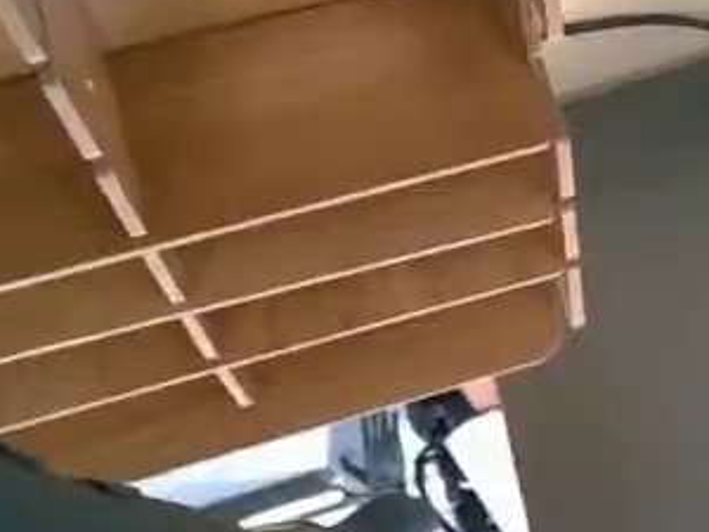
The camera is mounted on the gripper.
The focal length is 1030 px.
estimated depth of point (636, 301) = 414 millimetres.
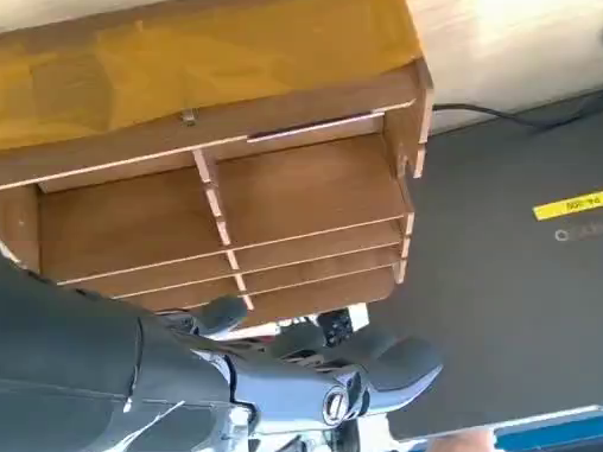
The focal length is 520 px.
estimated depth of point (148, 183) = 314 millimetres.
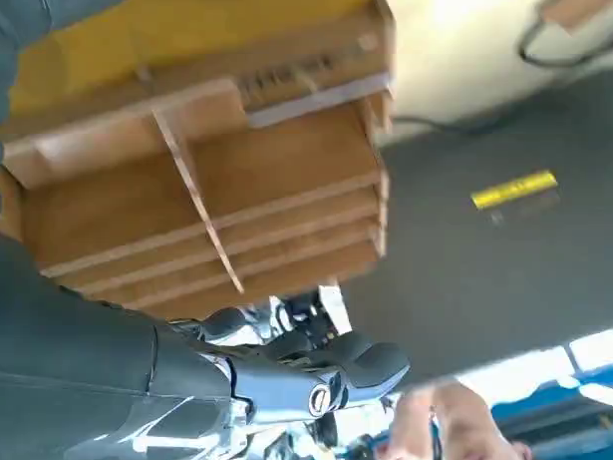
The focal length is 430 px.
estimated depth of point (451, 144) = 471 millimetres.
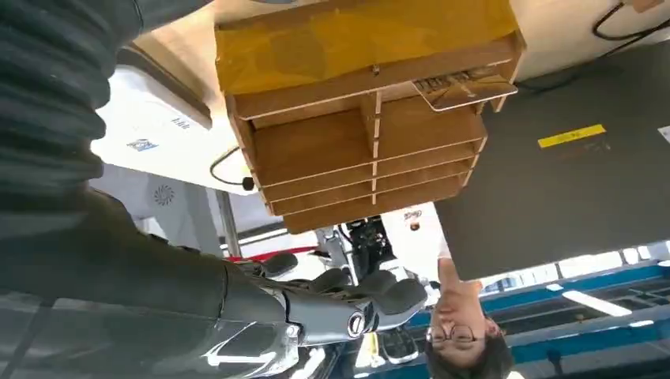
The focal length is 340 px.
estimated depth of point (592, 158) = 413 millimetres.
